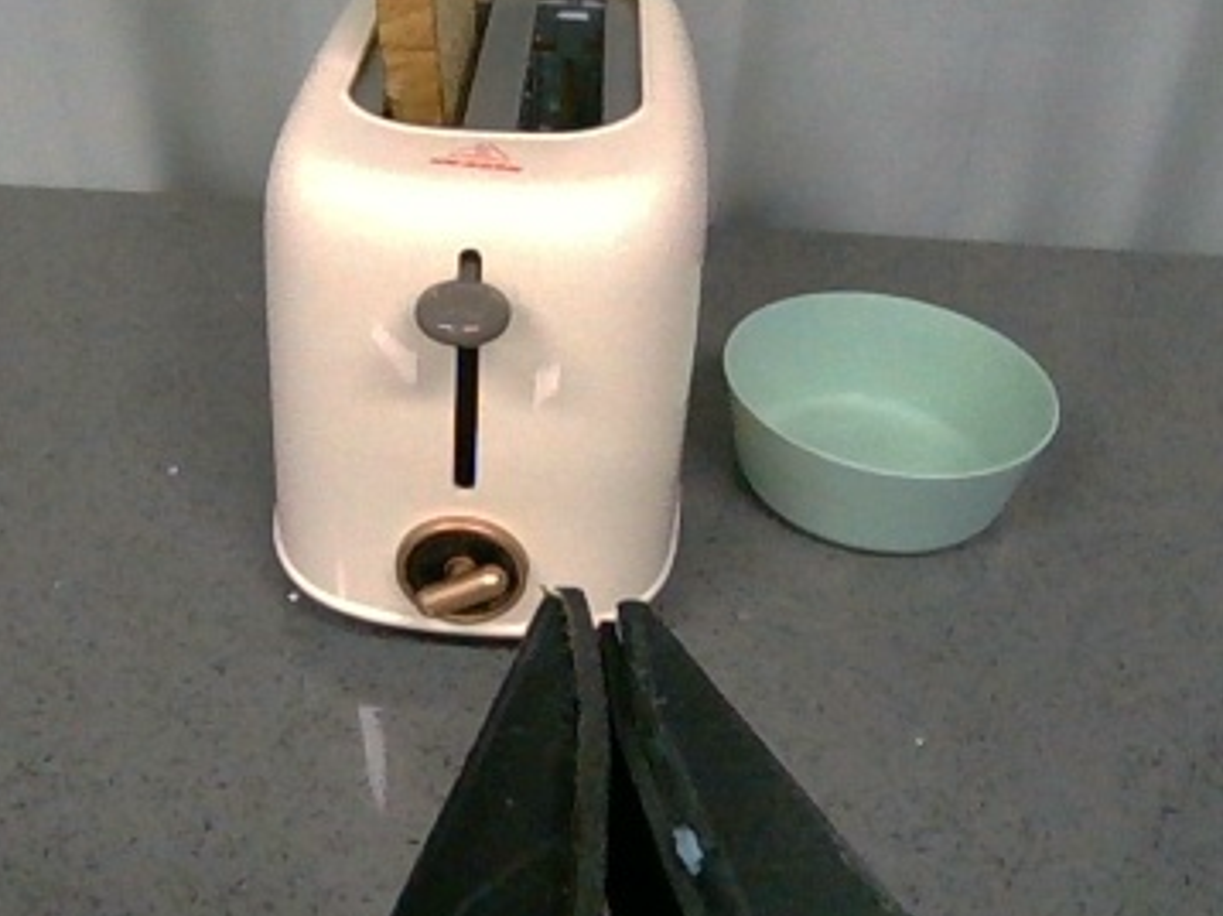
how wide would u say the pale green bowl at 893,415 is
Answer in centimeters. About 11.5 centimeters
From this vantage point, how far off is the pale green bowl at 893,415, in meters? About 0.549 meters
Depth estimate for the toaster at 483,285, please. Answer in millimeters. About 344 millimeters
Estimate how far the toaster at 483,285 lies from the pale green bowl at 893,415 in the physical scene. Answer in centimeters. About 26.8 centimeters
